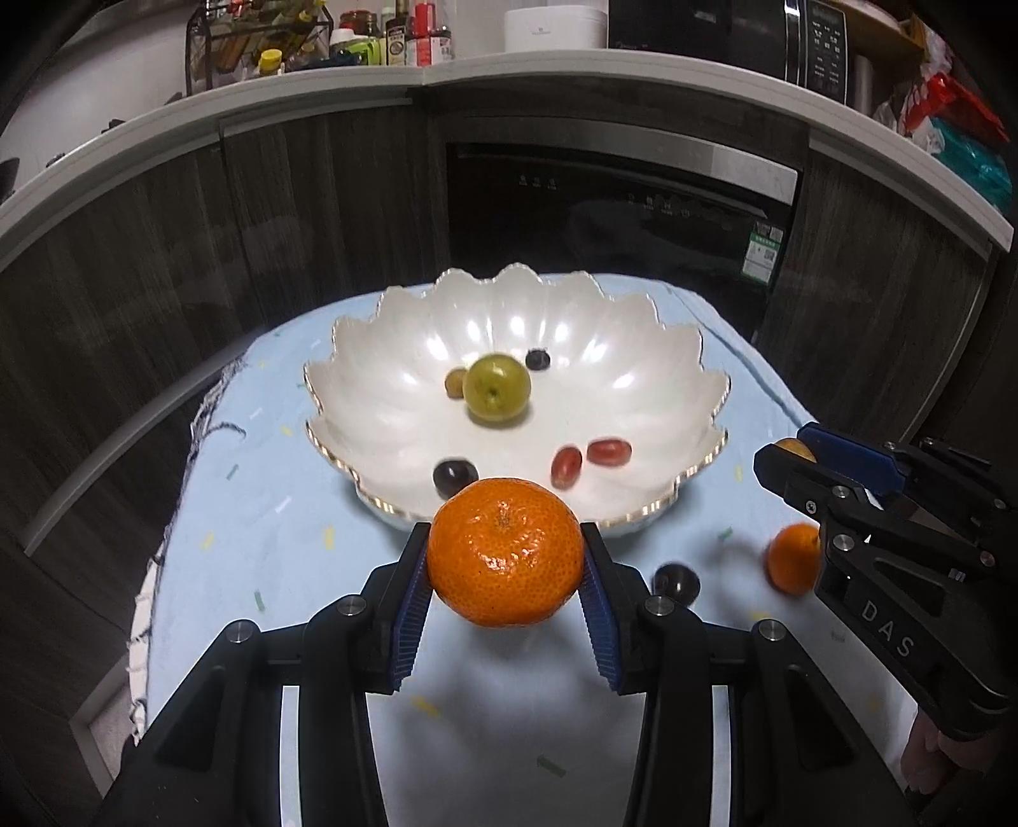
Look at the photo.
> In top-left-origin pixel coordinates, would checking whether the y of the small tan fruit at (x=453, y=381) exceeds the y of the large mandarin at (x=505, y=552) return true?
no
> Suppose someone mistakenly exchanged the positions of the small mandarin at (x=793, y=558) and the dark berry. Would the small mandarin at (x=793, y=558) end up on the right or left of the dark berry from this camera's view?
left
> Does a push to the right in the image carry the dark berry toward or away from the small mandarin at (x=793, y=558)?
toward
